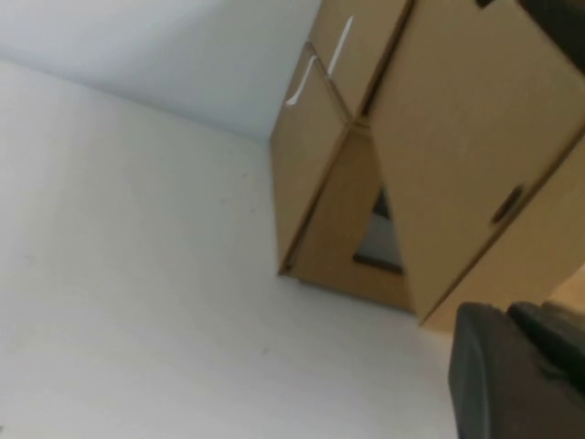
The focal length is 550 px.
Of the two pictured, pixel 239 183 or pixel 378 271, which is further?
pixel 239 183

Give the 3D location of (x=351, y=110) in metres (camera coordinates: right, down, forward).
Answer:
(0.045, -0.091, 0.440)

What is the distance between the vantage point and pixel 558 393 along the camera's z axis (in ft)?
0.268

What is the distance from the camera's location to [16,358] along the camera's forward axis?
33.2cm

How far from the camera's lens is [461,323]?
0.369 feet

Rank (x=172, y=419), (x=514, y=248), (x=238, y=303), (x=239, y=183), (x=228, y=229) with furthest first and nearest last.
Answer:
1. (x=239, y=183)
2. (x=228, y=229)
3. (x=238, y=303)
4. (x=172, y=419)
5. (x=514, y=248)

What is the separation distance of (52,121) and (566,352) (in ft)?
1.975

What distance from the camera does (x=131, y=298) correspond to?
40.6cm

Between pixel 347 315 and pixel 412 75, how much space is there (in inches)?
8.48

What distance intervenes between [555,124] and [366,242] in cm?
26.6

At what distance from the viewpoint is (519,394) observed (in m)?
0.081

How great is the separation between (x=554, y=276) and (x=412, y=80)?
0.166 meters

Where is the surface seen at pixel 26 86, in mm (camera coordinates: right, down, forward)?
(-311, -161, 652)

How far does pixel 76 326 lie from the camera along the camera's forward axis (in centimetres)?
36.7

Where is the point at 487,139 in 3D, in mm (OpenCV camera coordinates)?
(92, -41, 265)

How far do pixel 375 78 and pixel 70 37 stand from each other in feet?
1.408

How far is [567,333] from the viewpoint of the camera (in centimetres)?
10.2

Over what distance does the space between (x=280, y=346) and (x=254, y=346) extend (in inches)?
0.84

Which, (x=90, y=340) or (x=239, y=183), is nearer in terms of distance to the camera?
(x=90, y=340)

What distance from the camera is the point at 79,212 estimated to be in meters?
0.473

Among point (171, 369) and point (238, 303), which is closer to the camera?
point (171, 369)

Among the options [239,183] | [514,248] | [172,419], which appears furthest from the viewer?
[239,183]

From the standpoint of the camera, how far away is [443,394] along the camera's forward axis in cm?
44.2
